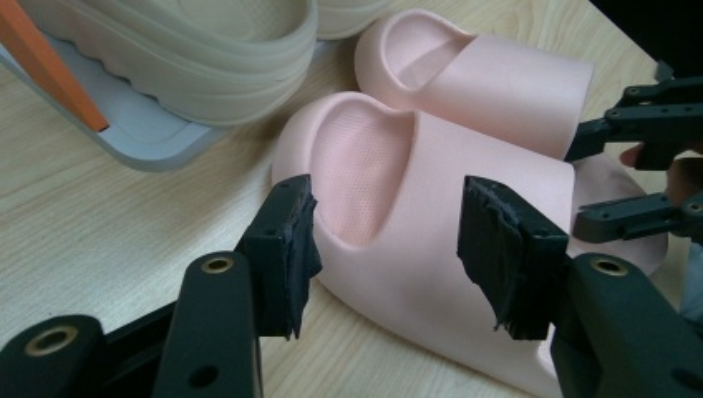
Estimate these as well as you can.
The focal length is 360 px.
Could you estimate how far the spot at pixel column 345, row 169 is from the camera?
184 mm.
please estimate depth for the spot at pixel column 15, row 150
161 mm.
the depth at the spot at pixel column 145, row 68?
161 mm.
Checking: how far is the spot at pixel column 504, row 85 from my camera right now?
199 mm.
Compute the norm of the vector from the spot at pixel column 145, row 68 to the spot at pixel column 121, row 231.
74 mm.
closer to camera: the spot at pixel column 121, row 231 or the spot at pixel column 561, row 254?
The spot at pixel column 561, row 254.
